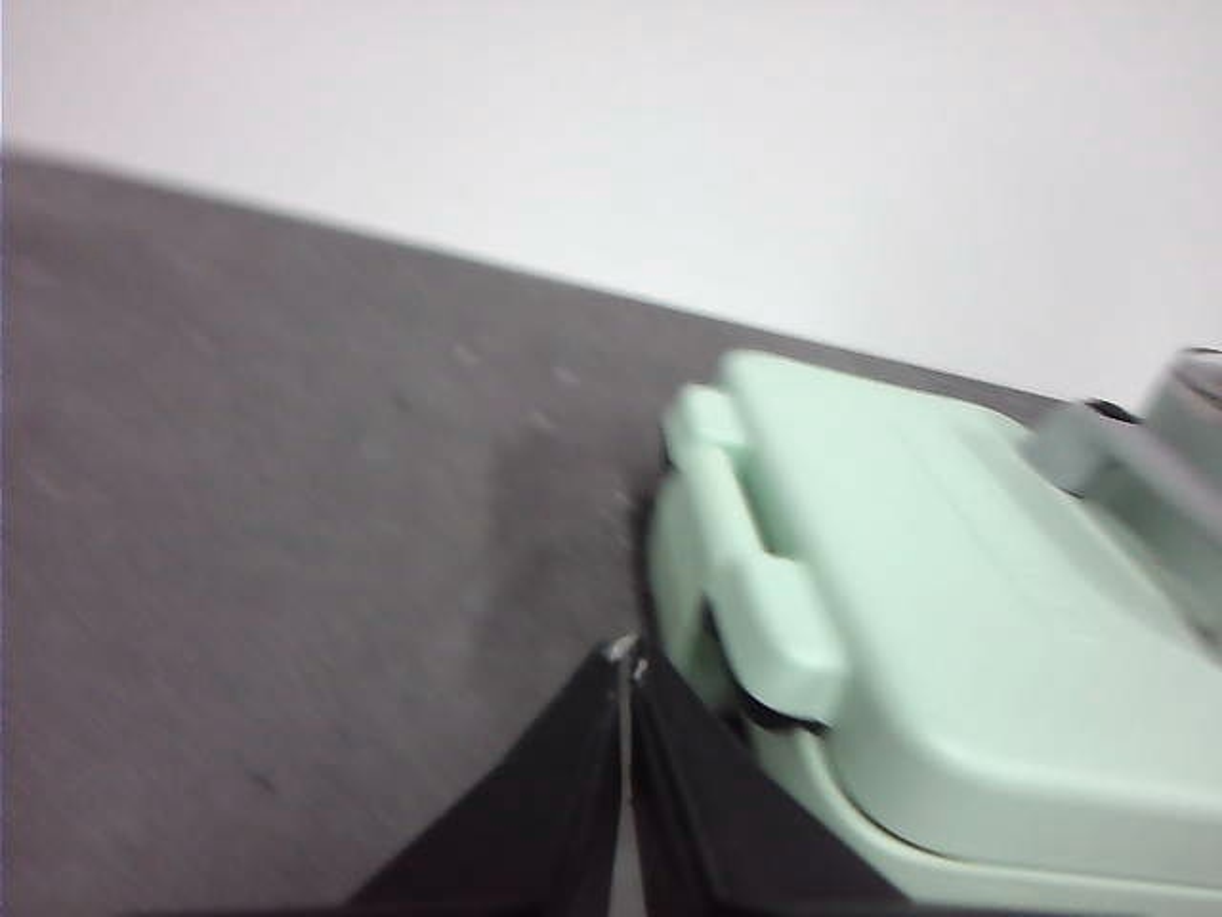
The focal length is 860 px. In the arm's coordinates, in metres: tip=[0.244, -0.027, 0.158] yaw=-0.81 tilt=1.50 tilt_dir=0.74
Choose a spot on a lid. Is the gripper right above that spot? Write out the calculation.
Lid: at (1028, 702)
Where the gripper would land: below the image
Error right in the image ≈ 0.127 m
Error up in the image ≈ 0.088 m
Image right, in the arm's axes = (cos(yaw), sin(yaw)) = (cos(-0.81), sin(-0.81)) = (0.689, -0.724)
Image up, in the arm's axes = (-sin(yaw), cos(yaw)) = (0.724, 0.689)
Move = error right · image right + error up · image up = 0.127 · (0.689, -0.724) + 0.088 · (0.724, 0.689) = (0.151, -0.031) m
Goal = tip + move = (0.244, -0.027) + (0.151, -0.031) = (0.395, -0.058) m
Distance to move = √(0.151² + (-0.031)²) = 0.154 m
Lined up (within 0.02 m)? 0.154 ≥ 0.02, so no
